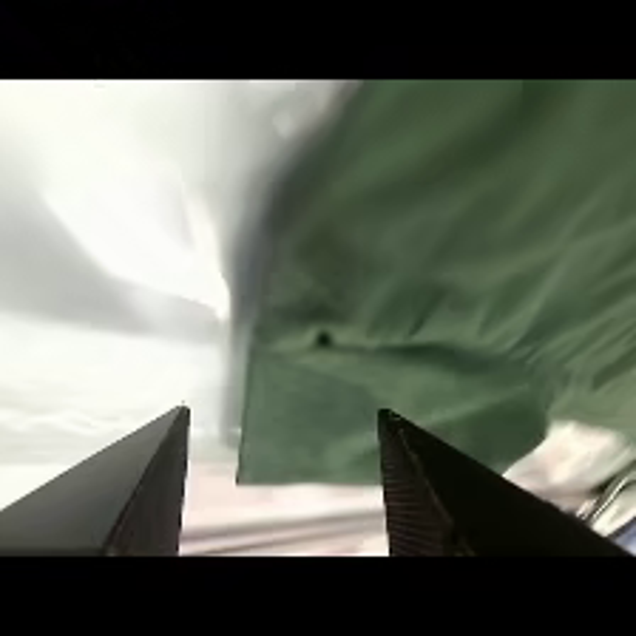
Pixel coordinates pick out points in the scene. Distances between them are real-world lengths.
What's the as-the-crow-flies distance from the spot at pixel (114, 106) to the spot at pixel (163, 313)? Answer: 6.5 cm
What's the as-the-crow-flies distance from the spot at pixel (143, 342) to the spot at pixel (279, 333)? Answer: 4.5 cm
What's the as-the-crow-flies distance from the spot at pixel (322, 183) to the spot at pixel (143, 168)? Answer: 4.7 cm
